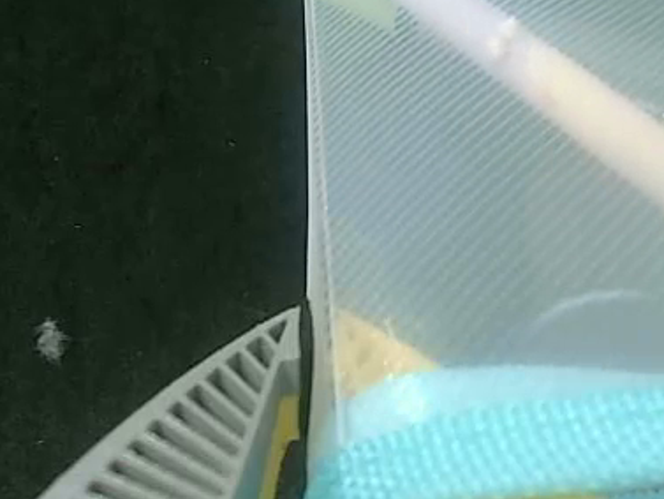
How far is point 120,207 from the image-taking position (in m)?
0.255

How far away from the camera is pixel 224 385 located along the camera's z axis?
0.111 meters

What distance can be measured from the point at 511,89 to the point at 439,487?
132 millimetres

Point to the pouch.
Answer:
(553,145)

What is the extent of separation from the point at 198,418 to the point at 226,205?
158mm

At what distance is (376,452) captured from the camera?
9.1 cm

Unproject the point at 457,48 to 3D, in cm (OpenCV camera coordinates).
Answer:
(3.3, -5.3, 20.6)

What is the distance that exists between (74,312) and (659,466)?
206mm

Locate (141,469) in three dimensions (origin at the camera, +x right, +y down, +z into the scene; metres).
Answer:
(-0.021, 0.025, 0.094)

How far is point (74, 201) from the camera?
0.256m

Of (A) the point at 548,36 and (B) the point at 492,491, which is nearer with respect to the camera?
(B) the point at 492,491

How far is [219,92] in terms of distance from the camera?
25.7 cm

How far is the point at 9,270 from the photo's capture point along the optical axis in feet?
0.842

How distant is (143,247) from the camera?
25.5 cm

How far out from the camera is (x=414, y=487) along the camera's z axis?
0.286 feet

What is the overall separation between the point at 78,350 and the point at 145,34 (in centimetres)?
10.1

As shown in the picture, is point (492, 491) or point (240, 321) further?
point (240, 321)
